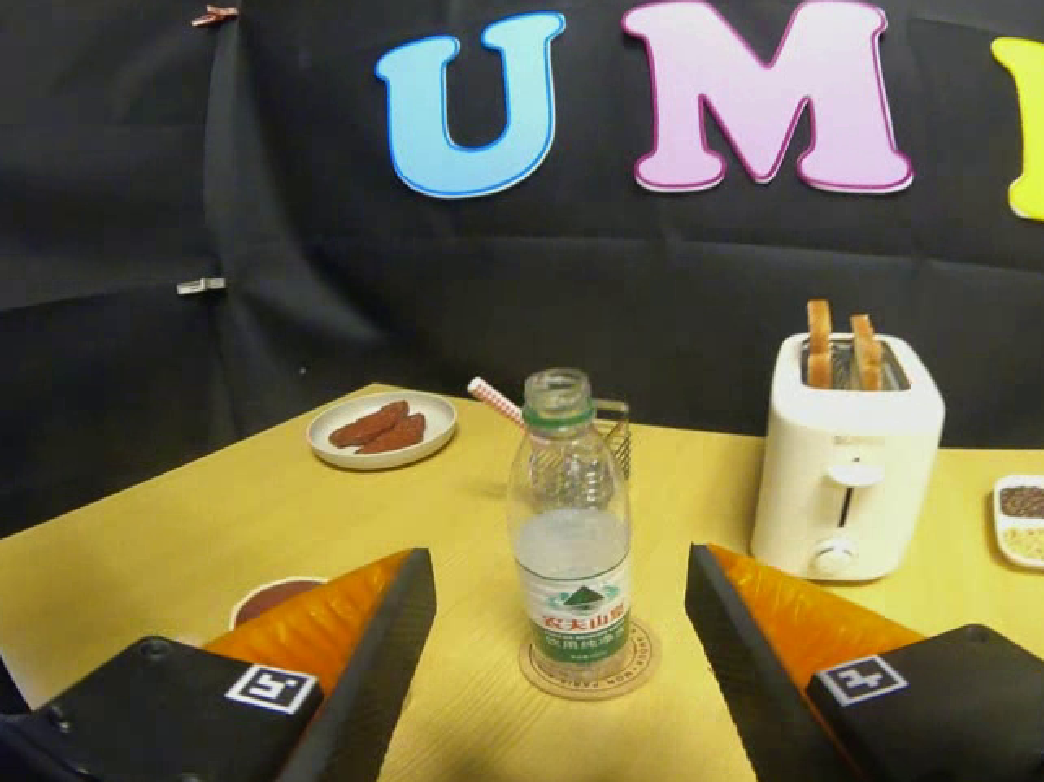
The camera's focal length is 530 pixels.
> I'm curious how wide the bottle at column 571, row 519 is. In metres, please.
It's about 0.05 m across.
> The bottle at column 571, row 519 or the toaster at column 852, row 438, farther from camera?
The toaster.
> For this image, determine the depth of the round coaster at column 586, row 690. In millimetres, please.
That's 220 mm.
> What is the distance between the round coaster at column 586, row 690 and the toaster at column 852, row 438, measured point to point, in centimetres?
It comes to 21 cm.
